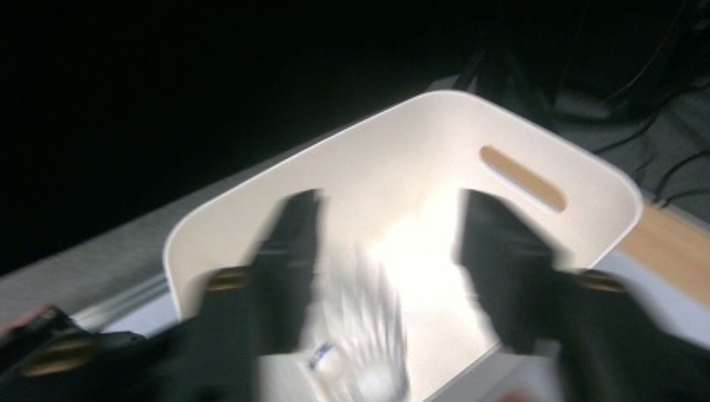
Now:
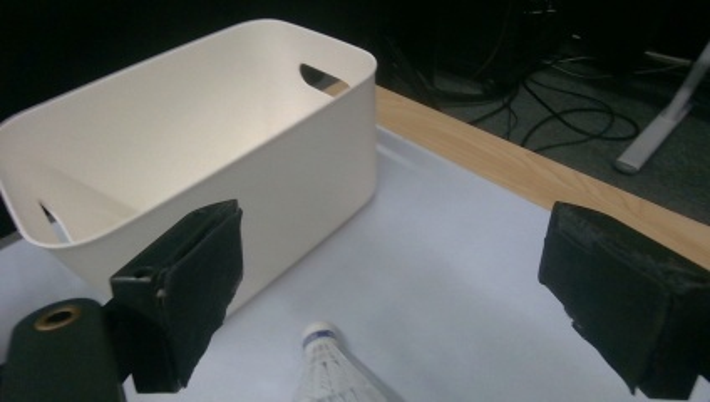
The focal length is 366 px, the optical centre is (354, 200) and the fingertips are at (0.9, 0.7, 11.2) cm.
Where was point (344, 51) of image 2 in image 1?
[566, 155]
